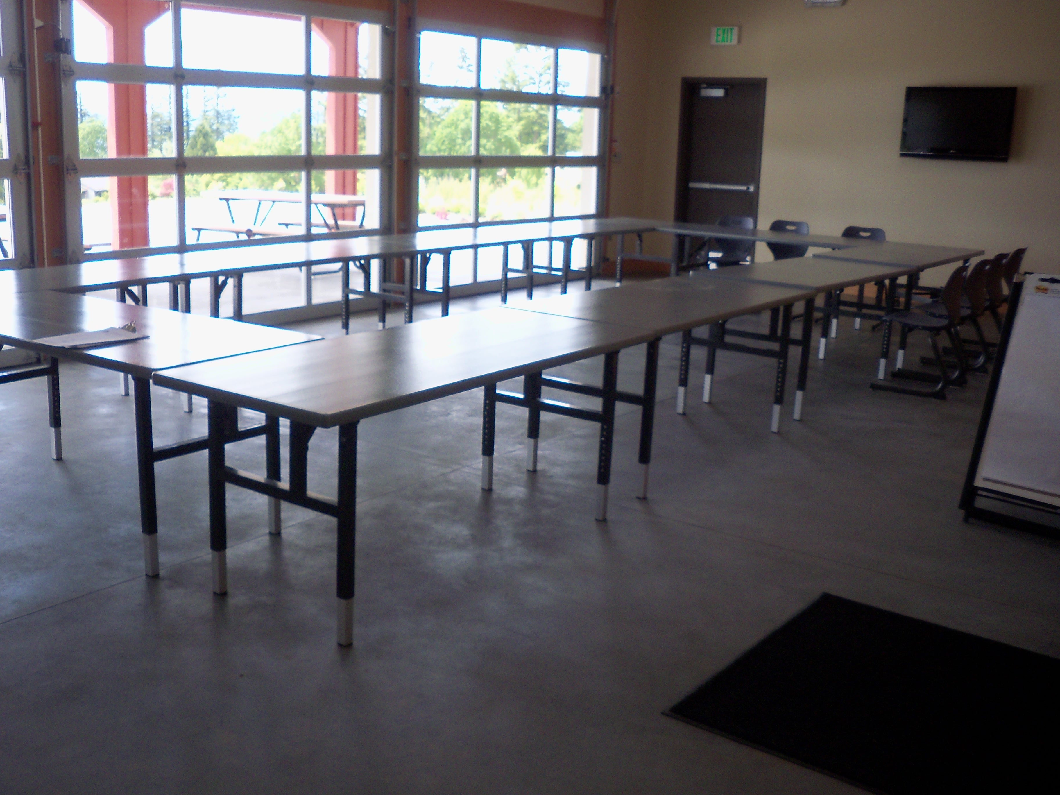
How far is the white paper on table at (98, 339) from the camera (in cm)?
318.9
